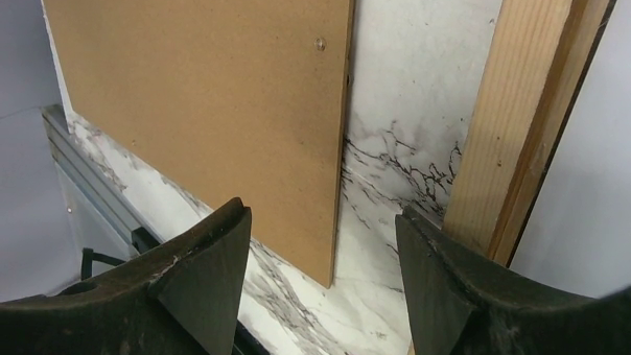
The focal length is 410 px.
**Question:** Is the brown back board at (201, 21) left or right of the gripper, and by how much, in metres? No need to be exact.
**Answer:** Around 0.06m left.

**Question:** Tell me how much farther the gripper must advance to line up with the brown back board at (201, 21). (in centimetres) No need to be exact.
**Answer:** 10cm from the fingertips.

